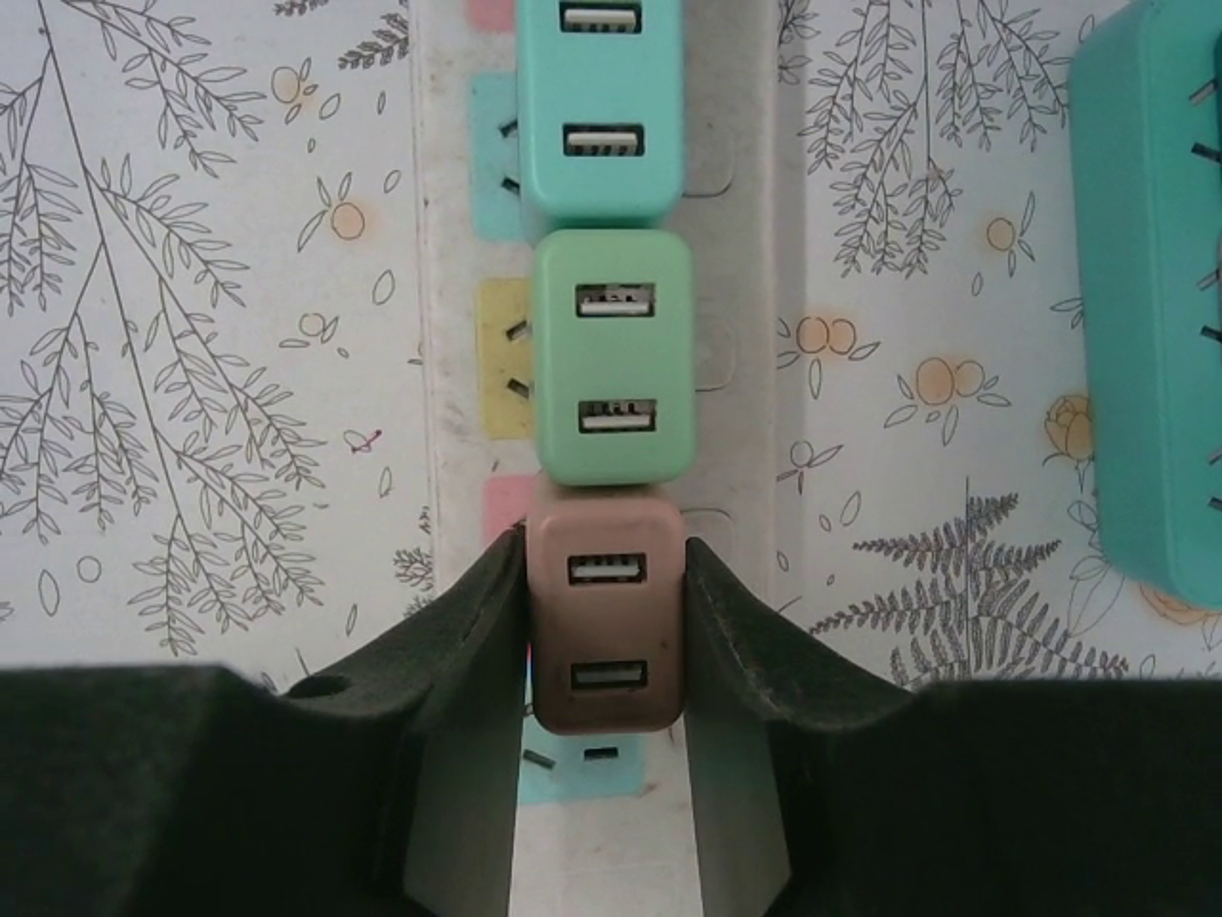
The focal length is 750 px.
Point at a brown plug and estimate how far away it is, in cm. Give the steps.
Pixel: (606, 612)
Edge pixels: (605, 491), (605, 732)
Size in pixels = 732 - 491 = 241 px
Real size: about 4.0 cm
Depth = focal length * real size / size in pixels = 750 * 4.0 / 241 = 12.4 cm
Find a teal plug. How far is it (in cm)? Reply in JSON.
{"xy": [602, 94], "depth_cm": 11.3}
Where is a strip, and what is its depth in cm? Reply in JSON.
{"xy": [755, 383], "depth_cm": 19.5}
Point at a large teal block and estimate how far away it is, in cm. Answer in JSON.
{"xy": [1156, 285], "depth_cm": 17.7}
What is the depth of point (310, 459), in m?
0.187
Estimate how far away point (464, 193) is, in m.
0.159
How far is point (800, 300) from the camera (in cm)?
19.7
